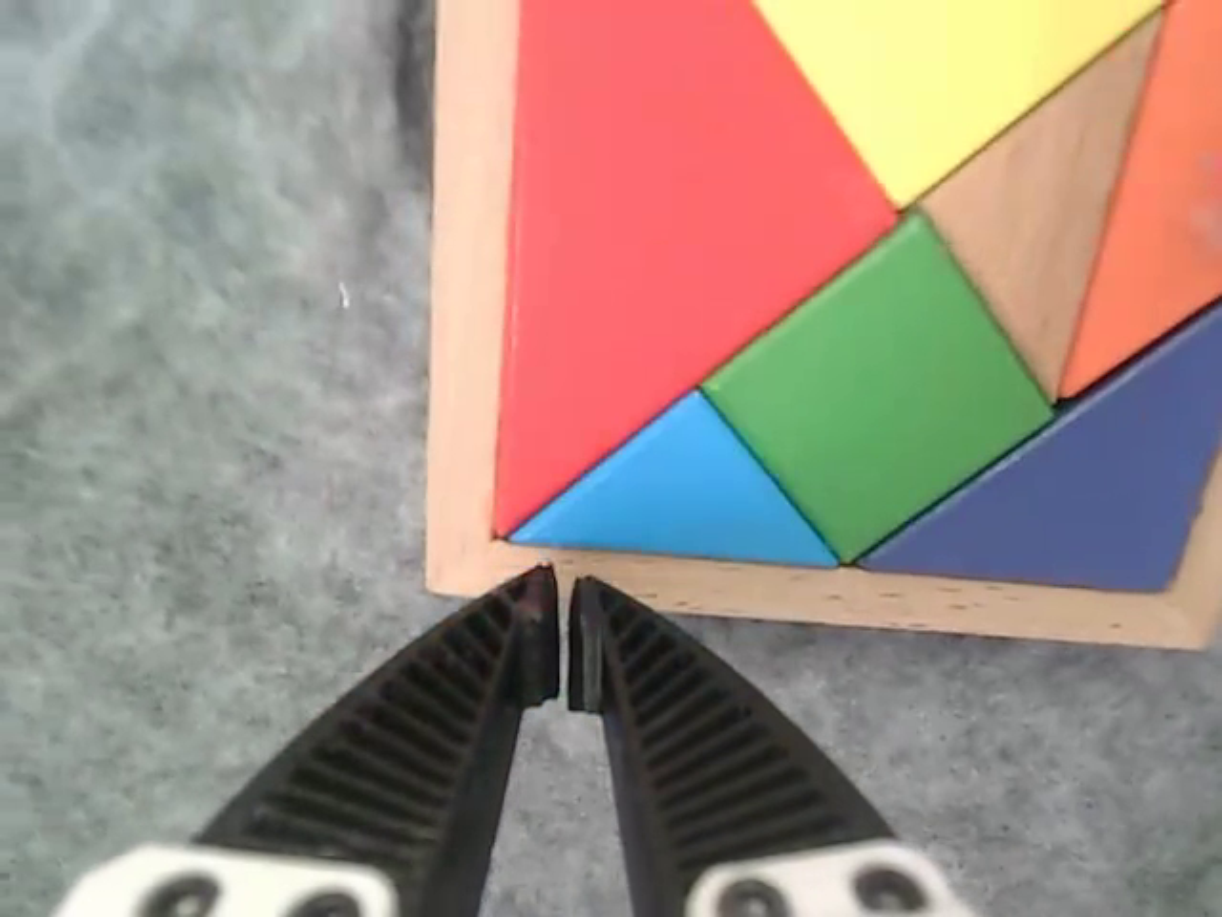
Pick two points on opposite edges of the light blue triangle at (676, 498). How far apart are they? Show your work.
Real size ≈ 2.6 cm
Edges: (672, 555), (684, 397)
Apparent size = √((684 − 672)² + (555 − 397)²) = 158 px
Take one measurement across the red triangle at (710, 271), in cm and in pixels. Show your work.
Real size ≈ 4.7 cm
Edges: (509, 261), (828, 278)
Apparent size = √((828 − 509)² + (278 − 261)²) = 319 px
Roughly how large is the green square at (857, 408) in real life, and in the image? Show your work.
Real size ≈ 4.0 cm
Edges: (771, 473), (987, 312)
Apparent size = √((987 − 771)² + (473 − 312)²) = 269 px
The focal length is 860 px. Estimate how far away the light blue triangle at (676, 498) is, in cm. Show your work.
Distance from the camera = focal length × real size / apparent size = 860 × 2.6 / 158 = 14.2 cm
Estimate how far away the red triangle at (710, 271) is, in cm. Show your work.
Distance from the camera = focal length × real size / apparent size = 860 × 4.7 / 319 = 12.7 cm
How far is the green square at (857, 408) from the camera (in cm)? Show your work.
Distance from the camera = focal length × real size / apparent size = 860 × 4.0 / 269 = 12.8 cm
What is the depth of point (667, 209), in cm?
12.6
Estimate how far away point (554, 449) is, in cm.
13.6
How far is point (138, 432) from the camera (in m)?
0.141
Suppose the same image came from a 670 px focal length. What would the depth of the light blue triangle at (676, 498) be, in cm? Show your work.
Distance from the camera = focal length × real size / apparent size = 670 × 2.6 / 158 = 11.0 cm
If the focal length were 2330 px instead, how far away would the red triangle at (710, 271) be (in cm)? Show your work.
Distance from the camera = focal length × real size / apparent size = 2330 × 4.7 / 319 = 34.3 cm
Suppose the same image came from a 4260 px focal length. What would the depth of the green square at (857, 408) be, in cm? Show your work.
Distance from the camera = focal length × real size / apparent size = 4260 × 4.0 / 269 = 63.3 cm
